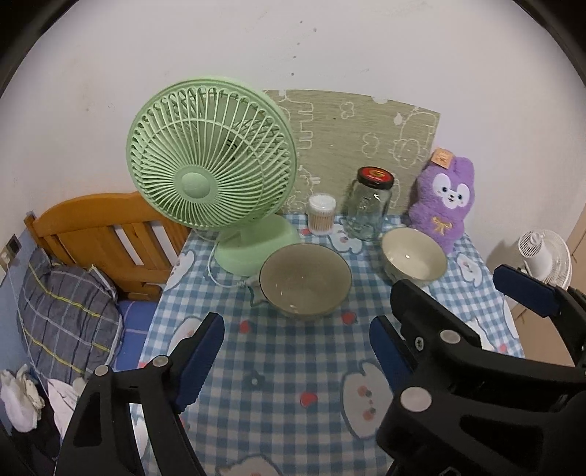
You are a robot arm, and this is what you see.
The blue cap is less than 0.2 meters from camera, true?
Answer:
I can't find the blue cap in this picture.
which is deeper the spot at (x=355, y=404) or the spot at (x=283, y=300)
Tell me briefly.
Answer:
The spot at (x=283, y=300) lies farther out.
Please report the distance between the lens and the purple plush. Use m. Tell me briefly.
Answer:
Roughly 0.375 meters from the viewpoint.
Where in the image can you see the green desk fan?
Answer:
(x=212, y=164)
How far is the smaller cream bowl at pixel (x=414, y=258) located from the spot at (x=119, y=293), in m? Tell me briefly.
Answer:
It comes to 1.015 meters.
